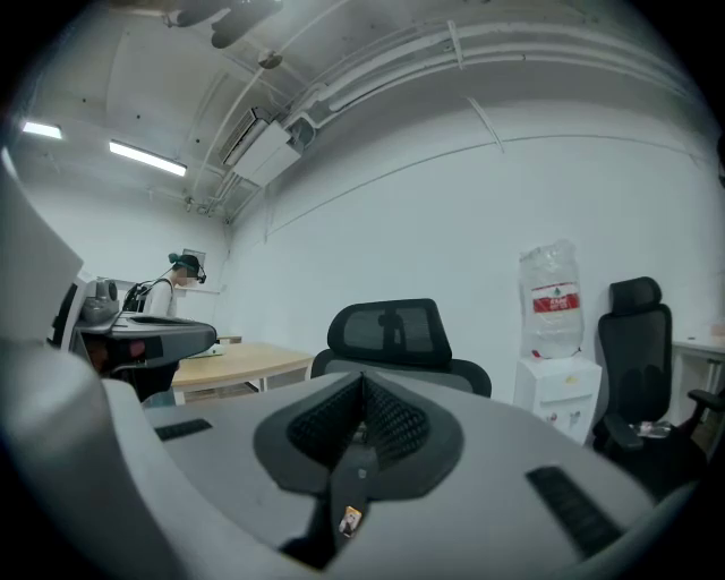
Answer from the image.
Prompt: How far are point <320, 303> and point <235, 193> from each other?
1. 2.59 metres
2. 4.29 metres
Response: 1. 2.59 metres

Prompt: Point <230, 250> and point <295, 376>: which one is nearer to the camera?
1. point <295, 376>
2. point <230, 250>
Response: 1. point <295, 376>

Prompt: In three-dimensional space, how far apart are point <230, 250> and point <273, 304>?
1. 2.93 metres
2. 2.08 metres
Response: 2. 2.08 metres

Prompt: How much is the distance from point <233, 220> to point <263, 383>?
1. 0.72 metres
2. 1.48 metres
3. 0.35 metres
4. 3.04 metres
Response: 4. 3.04 metres

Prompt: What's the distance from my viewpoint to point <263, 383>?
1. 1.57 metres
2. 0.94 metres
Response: 1. 1.57 metres

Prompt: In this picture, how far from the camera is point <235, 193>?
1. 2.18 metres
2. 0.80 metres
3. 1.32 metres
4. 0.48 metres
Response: 1. 2.18 metres

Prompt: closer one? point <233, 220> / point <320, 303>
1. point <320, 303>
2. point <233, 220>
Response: 1. point <320, 303>

